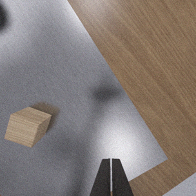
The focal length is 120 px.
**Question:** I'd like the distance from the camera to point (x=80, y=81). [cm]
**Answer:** Its depth is about 18.7 centimeters.

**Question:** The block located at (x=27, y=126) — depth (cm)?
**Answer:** Depth: 16.7 centimeters.

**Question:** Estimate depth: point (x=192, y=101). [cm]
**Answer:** Approximately 17.9 centimeters.

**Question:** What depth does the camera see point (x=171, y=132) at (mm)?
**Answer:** 193 millimeters, roughly.

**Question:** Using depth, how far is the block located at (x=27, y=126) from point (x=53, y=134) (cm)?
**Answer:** I'd say 5.1 centimeters.

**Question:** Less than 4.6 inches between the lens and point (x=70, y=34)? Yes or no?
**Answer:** no

